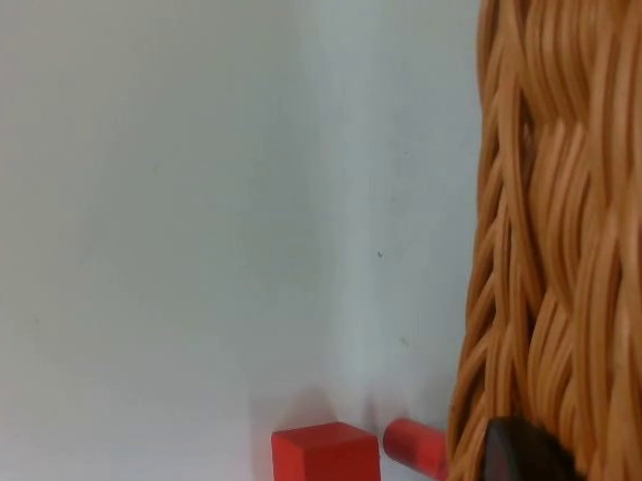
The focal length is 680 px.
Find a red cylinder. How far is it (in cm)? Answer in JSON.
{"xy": [414, 445], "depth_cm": 42.1}
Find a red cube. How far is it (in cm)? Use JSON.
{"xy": [325, 464], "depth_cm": 38.2}
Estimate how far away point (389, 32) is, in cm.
46.8
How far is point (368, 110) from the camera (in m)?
0.459
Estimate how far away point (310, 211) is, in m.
0.440
